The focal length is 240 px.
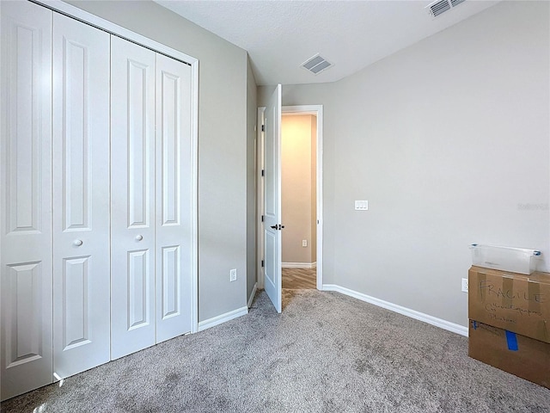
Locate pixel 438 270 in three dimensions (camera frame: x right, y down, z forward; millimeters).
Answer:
(1455, 569, 2127)

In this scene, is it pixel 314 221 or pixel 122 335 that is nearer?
pixel 122 335

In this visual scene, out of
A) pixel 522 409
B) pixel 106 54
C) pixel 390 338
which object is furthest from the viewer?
pixel 390 338

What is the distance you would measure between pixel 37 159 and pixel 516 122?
3.12m

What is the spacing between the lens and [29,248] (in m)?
1.35

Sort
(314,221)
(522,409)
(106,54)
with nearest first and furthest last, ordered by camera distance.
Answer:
(522,409)
(106,54)
(314,221)

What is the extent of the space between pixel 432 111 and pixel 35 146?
2935 mm

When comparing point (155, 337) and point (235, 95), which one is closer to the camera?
point (155, 337)

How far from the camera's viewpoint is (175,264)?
1897 millimetres

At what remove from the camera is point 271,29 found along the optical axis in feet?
6.57

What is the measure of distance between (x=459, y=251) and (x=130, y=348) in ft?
8.73

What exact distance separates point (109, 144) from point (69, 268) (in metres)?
0.82

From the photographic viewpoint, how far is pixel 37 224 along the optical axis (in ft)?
4.50

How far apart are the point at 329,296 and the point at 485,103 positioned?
232 centimetres

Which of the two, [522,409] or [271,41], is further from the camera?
[271,41]

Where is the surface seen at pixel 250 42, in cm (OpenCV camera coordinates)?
(-22, -149, 218)

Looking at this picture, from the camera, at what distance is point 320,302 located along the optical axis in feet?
8.71

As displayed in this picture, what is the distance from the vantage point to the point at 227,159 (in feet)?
7.15

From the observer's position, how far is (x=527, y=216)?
1679 millimetres

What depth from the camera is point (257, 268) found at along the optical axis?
310 cm

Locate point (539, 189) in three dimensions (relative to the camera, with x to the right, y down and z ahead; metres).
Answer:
(1.80, -0.11, 1.63)

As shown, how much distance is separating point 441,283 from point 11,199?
10.1 ft

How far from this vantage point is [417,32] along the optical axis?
6.82 ft
